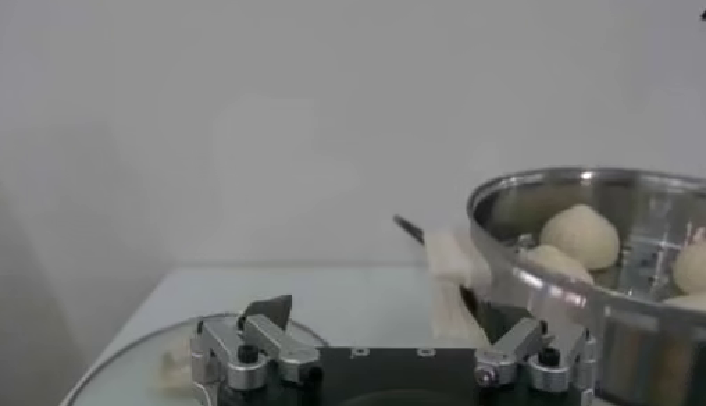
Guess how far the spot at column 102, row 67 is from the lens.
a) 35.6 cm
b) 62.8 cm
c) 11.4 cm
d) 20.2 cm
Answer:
b) 62.8 cm
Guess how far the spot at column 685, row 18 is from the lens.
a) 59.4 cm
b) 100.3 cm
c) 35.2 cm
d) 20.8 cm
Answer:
a) 59.4 cm
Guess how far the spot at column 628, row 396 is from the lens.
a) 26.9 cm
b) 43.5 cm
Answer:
a) 26.9 cm
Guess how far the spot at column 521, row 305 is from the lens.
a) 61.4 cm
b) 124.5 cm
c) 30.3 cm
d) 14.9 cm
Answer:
c) 30.3 cm
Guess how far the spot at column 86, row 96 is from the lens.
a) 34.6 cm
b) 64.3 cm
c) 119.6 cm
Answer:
b) 64.3 cm
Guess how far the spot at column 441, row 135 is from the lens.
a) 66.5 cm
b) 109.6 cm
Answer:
a) 66.5 cm
